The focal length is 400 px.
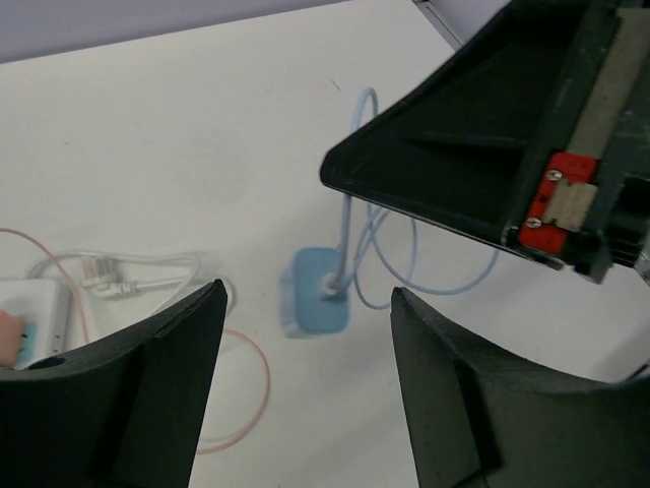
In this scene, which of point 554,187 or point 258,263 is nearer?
point 554,187

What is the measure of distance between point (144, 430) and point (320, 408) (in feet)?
1.11

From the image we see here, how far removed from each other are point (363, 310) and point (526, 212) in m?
0.37

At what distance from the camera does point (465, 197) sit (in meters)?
0.12

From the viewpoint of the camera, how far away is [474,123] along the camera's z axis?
0.12 m

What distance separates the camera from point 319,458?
0.38 metres

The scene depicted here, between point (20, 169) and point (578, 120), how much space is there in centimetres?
53.5

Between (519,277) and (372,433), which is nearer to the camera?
(372,433)

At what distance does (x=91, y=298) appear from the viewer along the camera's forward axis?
400 mm

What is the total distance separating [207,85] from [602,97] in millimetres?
544

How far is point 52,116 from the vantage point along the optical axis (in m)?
0.47

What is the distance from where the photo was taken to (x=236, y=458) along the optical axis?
366mm

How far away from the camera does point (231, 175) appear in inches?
19.26

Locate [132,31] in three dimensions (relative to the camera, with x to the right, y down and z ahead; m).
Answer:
(-0.266, -0.300, 0.548)

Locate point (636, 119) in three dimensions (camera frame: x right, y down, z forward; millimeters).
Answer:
(59, -24, 74)

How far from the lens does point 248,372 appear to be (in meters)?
0.40

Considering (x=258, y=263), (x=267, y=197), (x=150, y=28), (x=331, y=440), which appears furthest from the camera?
(x=150, y=28)
